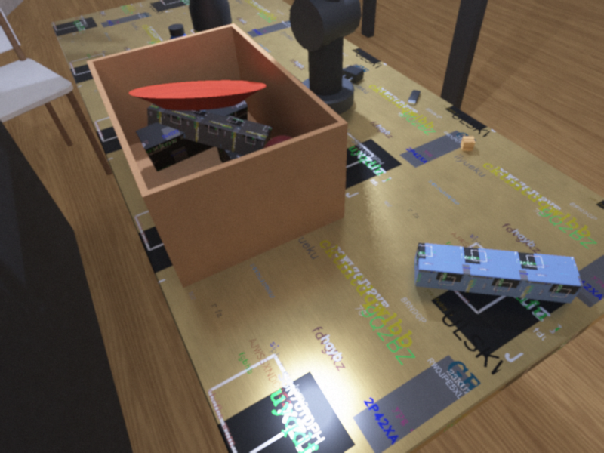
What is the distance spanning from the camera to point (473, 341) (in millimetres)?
498

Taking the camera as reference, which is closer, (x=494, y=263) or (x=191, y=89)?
(x=494, y=263)

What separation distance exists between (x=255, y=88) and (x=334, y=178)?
0.21 meters

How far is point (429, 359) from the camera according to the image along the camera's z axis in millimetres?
486

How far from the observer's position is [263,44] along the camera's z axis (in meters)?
1.09

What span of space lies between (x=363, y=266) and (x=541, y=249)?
0.25 m

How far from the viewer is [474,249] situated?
0.54 m

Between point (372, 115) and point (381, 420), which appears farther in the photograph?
point (372, 115)

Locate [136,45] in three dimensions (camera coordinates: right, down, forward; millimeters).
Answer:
(-445, -485, 1121)

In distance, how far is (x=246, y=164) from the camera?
48.8cm

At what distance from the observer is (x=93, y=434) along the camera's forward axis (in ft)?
3.04

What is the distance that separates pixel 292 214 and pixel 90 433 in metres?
0.72

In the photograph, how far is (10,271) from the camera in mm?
877

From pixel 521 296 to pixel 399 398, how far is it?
0.699ft

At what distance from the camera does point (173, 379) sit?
129.8cm

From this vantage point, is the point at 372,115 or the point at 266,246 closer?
the point at 266,246

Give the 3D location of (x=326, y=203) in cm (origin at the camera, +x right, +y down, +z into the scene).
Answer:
(3.6, -3.3, 60.5)
